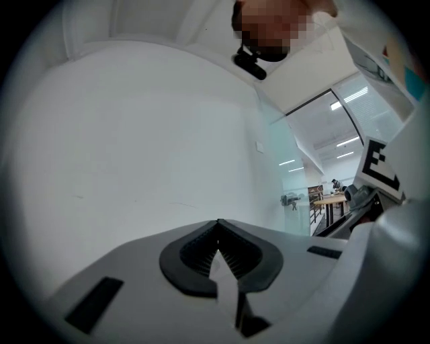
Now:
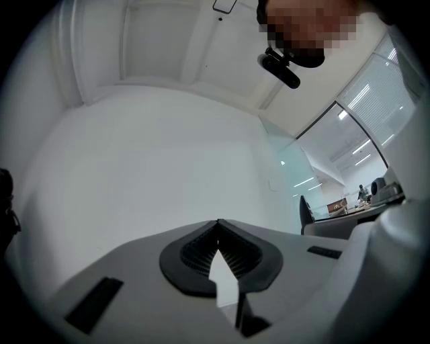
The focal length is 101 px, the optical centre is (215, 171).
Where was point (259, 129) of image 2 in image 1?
[252, 97]
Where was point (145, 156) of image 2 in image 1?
[136, 100]
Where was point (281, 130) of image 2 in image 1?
[273, 103]
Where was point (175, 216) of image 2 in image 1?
[163, 157]
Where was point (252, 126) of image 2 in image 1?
[246, 93]
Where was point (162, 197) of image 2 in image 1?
[151, 138]
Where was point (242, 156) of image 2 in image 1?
[233, 115]
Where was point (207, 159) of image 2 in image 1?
[200, 110]
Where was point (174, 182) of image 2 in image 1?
[164, 125]
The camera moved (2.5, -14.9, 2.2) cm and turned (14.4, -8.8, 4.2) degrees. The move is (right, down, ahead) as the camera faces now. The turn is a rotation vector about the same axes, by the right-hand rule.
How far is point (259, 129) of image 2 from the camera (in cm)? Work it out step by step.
Match in image 1: (252, 97)
Lens distortion: too large to triangulate
Estimated depth: about 113.8 cm
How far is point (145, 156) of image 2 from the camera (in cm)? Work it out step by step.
Match in image 1: (136, 100)
Lens distortion: too large to triangulate
Estimated depth: about 51.6 cm
